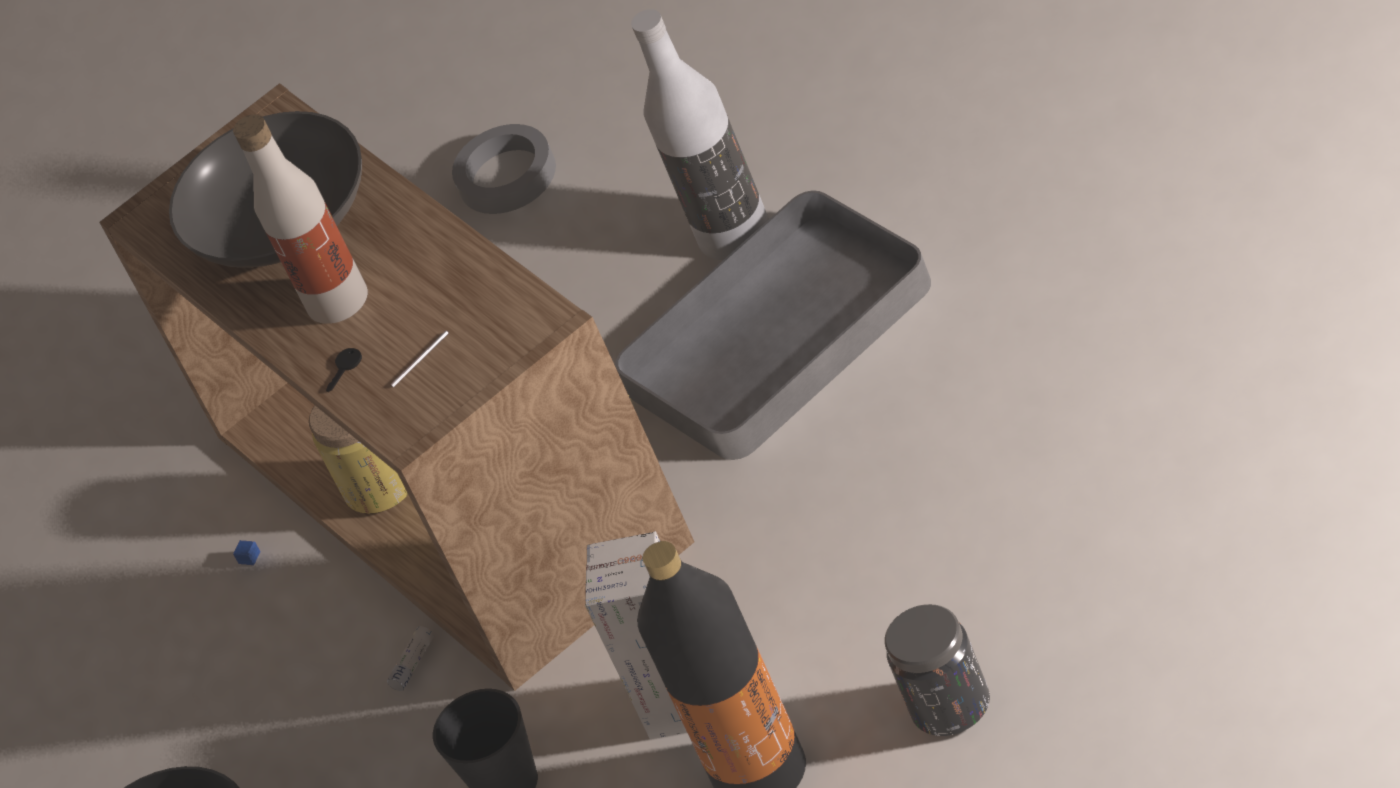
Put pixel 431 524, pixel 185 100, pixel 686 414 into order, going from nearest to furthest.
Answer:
pixel 431 524
pixel 686 414
pixel 185 100

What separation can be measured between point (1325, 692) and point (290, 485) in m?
1.102

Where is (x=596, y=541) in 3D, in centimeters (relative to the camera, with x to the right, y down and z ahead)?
(-9.6, 13.7, 437.5)

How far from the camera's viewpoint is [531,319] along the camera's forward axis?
13.963 feet

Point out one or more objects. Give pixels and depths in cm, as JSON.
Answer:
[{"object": "cup", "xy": [486, 741], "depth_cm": 432.8}, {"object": "key", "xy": [345, 364], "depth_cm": 428.2}]

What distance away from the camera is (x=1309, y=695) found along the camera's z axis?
412.5 centimetres

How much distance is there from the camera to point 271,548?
15.154 ft

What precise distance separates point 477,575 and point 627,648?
17.2 cm

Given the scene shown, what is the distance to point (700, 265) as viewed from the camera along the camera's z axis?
4708 mm

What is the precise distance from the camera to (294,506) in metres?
4.648

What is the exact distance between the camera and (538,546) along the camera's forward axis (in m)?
4.330

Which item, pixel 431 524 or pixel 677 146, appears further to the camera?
pixel 677 146

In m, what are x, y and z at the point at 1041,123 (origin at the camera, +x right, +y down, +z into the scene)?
(0.342, -0.271, 4.702)

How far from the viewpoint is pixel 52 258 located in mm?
5003

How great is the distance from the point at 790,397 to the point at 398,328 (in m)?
0.429

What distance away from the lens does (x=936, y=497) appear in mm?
4408

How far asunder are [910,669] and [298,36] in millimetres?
1326

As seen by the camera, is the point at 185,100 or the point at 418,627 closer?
the point at 418,627
